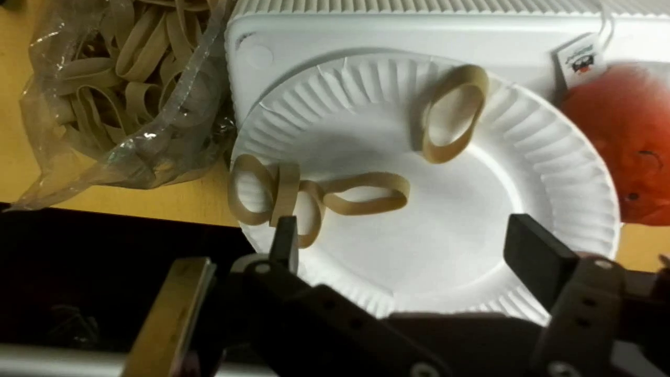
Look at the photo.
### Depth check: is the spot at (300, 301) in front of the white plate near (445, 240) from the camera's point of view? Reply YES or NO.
YES

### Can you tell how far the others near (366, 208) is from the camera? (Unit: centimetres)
Depth: 24.4 cm.

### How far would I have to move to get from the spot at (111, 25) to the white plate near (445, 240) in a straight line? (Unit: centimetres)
roughly 24.6 cm

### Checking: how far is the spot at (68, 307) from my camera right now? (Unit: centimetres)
About 128.0 cm.

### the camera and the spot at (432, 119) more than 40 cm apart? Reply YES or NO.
NO

